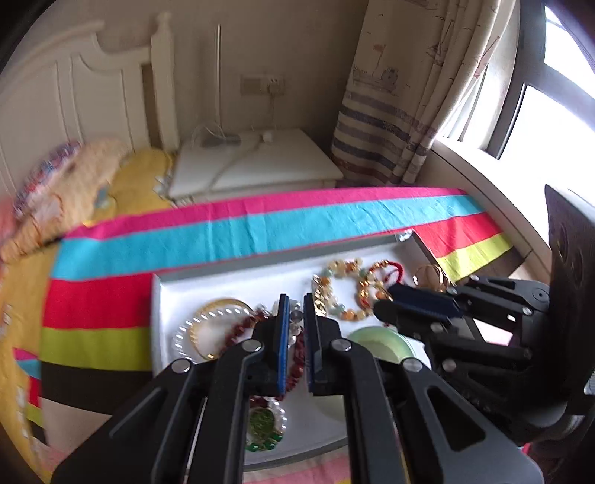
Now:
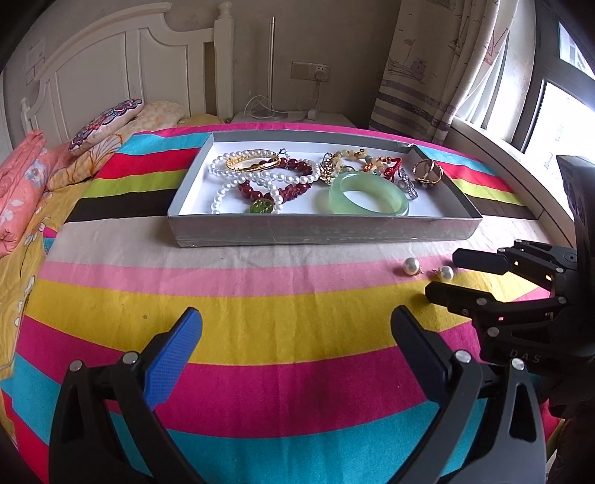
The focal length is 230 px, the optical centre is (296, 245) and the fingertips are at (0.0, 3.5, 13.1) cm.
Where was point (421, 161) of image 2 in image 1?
[426, 268]
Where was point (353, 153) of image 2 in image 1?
[344, 266]
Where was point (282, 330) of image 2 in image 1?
out of view
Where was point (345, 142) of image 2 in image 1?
[332, 252]
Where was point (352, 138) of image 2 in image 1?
[340, 245]
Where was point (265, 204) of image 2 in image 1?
[263, 415]
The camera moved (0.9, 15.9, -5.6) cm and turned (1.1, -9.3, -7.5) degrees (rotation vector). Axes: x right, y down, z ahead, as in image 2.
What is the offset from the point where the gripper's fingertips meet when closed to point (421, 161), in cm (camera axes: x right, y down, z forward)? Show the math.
Match in image 1: (426, 268)
Lens distortion: too large to triangulate
Depth by eye ≈ 25.8 cm
Right of the camera ≈ 16.6 cm
Down from the camera ≈ -11.1 cm
From the fingertips = (right, down, depth) - fingertips = (16.6, -11.1, 25.8) - (0.0, 3.5, 13.1) = (16.6, -14.6, 12.7) cm
If I closed now, would that point be between the fingertips? no
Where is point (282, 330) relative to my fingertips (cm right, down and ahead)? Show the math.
Match in image 1: out of view, so can't triangulate
Depth by eye ≈ 13.1 cm
Right of the camera ≈ -0.8 cm
Down from the camera ≈ 5.1 cm
From the fingertips = (right, down, depth) - fingertips = (-0.8, 5.1, 13.1) - (0.0, 3.5, 13.1) = (-0.8, 1.6, 0.0) cm
If I closed now, would that point be between the fingertips? maybe
